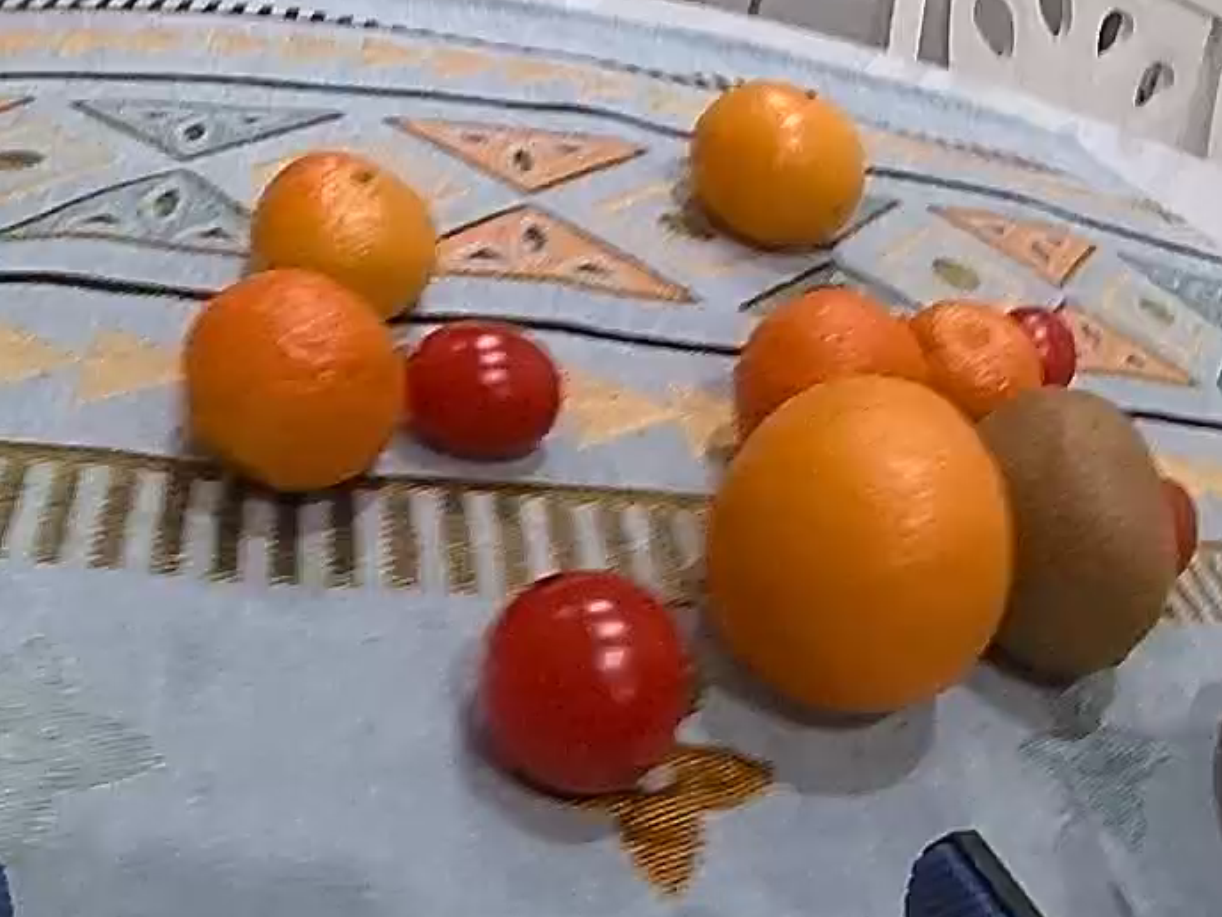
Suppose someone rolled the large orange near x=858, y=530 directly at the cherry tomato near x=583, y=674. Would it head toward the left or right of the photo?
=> left
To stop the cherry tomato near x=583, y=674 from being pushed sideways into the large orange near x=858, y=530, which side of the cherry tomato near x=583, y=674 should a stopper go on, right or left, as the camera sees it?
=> right
